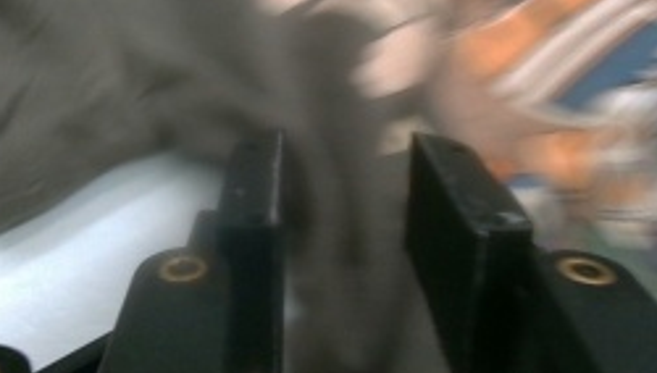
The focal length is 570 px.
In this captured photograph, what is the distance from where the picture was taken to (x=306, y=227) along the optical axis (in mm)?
123

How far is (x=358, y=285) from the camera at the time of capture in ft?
0.375

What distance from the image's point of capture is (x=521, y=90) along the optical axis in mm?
172

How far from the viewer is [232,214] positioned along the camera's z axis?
78 mm

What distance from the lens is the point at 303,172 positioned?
132 millimetres

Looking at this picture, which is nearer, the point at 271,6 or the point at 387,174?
the point at 387,174

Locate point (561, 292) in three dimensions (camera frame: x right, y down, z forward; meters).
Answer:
(0.027, 0.012, 0.069)

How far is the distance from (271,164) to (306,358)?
1.40 inches

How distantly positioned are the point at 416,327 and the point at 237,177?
4.6 centimetres

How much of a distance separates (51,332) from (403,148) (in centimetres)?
9.0

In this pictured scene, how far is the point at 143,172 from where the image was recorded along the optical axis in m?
0.136

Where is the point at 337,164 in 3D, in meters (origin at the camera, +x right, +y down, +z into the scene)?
(0.002, -0.005, 0.135)

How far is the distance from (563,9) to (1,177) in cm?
17.8

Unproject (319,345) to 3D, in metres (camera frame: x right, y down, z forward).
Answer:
(-0.002, 0.028, 0.104)

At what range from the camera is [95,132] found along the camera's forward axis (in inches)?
5.43

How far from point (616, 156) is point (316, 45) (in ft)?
0.299

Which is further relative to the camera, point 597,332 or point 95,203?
point 95,203

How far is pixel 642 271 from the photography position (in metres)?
0.145

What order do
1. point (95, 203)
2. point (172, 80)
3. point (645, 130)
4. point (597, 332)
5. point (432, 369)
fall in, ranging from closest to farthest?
1. point (597, 332)
2. point (432, 369)
3. point (95, 203)
4. point (172, 80)
5. point (645, 130)

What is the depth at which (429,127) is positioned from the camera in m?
0.156

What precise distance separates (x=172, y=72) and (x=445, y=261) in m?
0.097

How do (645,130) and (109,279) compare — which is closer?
(109,279)

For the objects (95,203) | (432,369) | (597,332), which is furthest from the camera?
(95,203)
